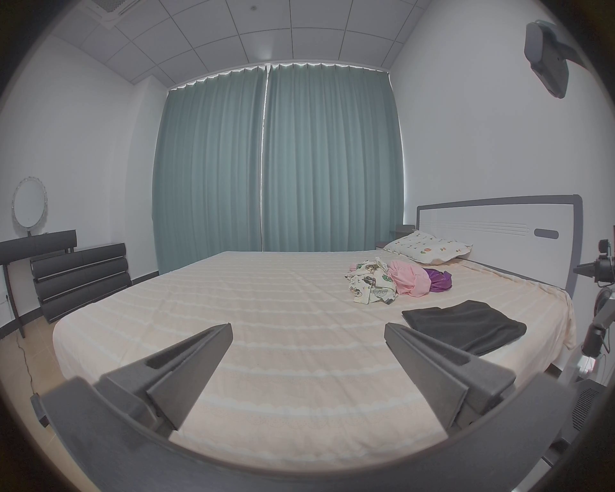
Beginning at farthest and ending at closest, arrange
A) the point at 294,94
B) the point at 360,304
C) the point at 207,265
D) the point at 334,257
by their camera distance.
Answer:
1. the point at 294,94
2. the point at 334,257
3. the point at 207,265
4. the point at 360,304

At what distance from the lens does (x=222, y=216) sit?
6.003 feet

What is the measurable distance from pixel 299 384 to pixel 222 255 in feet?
4.279

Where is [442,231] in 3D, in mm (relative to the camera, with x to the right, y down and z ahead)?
(1158, -129, 1178)

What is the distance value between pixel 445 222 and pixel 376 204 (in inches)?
33.32

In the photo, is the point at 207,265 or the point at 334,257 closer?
the point at 207,265

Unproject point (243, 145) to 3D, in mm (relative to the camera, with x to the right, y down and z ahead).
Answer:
(-746, -1189, 1703)

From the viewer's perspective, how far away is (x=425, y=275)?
59.2cm

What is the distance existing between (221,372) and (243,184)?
1891 millimetres

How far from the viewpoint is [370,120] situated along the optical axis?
168.6 cm

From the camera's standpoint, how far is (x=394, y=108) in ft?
5.350

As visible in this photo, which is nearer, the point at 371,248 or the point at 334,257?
the point at 334,257

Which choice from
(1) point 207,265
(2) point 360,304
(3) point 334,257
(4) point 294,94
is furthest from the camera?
(4) point 294,94

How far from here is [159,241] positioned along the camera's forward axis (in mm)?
1862

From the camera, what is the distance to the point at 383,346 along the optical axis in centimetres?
31.8

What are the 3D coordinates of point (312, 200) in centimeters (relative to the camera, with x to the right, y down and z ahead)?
(6.6, -51.7, 182.9)

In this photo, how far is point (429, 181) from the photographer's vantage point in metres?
1.328

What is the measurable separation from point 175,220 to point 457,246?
2964 mm

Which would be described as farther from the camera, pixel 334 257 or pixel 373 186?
pixel 373 186

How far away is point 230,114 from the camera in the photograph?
1.626m

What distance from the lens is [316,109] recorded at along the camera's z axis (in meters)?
1.657

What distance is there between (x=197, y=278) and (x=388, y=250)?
1.502 m

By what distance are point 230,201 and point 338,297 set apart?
68.21 inches
